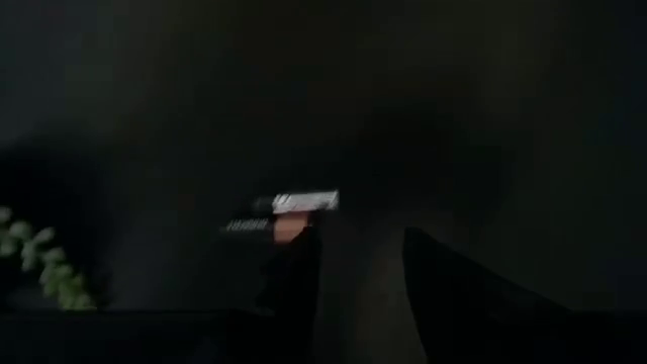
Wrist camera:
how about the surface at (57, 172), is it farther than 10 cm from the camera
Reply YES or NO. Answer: YES
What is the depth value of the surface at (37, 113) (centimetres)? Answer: 19.5 cm
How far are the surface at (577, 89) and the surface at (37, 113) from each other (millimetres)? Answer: 290 mm
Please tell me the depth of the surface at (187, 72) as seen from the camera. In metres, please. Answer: 0.174 m
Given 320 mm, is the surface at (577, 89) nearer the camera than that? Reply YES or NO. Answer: YES
